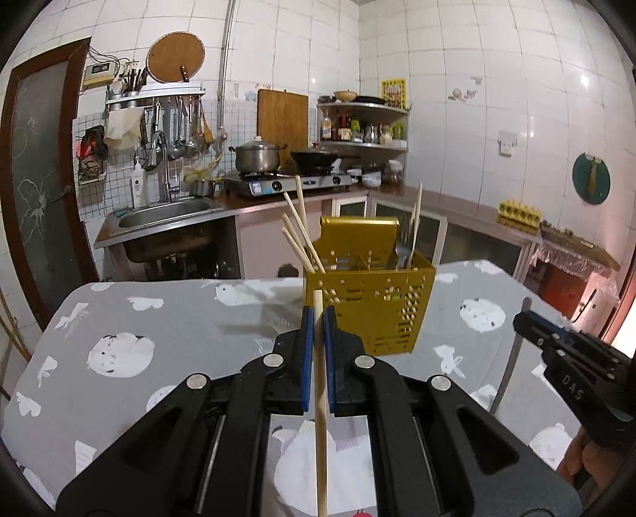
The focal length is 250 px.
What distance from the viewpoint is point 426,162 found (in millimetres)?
1727

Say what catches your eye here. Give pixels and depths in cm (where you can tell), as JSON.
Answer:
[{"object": "grey patterned table", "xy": [191, 318], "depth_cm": 34.3}, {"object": "yellow utensil holder", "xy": [370, 302], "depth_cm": 26.6}, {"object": "wooden chopstick", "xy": [320, 430]}]

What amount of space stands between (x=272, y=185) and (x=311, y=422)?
42.54 inches

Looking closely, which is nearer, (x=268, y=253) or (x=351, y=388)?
(x=351, y=388)

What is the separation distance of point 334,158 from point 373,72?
1.182 metres

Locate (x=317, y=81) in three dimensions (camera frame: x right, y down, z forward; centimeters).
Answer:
(-0.8, -138.0, 163.3)

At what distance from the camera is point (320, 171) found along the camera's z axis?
145.8 centimetres

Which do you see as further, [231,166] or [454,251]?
[231,166]

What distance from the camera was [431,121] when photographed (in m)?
1.580

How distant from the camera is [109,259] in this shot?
66.5 cm

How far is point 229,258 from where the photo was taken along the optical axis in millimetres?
1169

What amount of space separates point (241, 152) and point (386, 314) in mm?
1177

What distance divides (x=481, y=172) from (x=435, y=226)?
27.06 inches

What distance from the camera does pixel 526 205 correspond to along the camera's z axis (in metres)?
1.118

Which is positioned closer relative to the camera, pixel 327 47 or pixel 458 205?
pixel 458 205

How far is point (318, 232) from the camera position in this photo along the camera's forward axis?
145.3 cm

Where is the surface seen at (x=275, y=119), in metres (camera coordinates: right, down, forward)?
(-0.295, -0.929, 1.521)

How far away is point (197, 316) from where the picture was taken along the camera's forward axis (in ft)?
1.144
